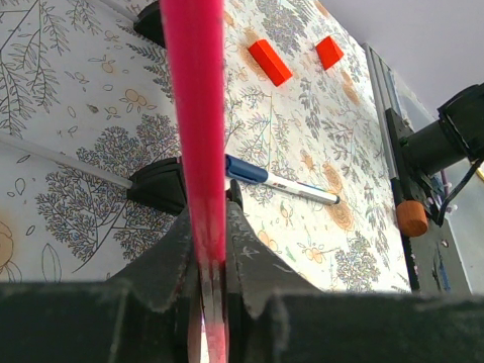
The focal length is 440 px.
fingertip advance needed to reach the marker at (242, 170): 11.3 cm
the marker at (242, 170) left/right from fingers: right 1.9 cm
